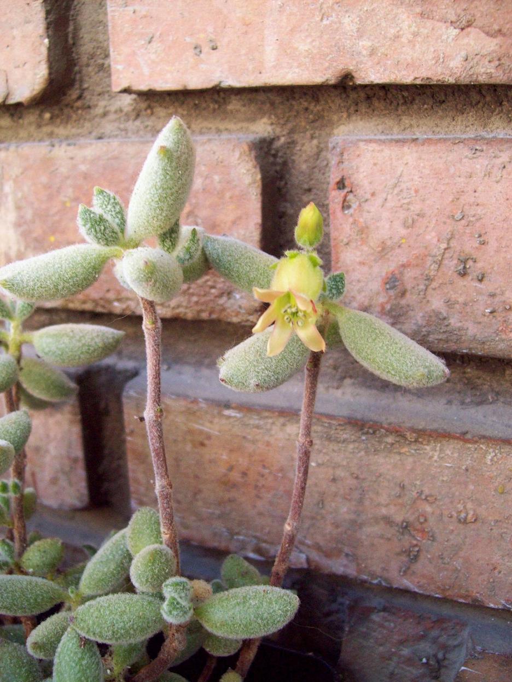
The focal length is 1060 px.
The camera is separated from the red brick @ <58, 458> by 47.3 cm.
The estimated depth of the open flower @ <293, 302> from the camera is 31.9 cm.
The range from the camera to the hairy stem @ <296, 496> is 35.8 cm.
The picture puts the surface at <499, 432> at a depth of 38.2 cm.
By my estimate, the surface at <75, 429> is 46.6 cm from the camera.
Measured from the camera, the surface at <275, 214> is 40.9 cm away.
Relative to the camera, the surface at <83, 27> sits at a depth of 42.4 cm.
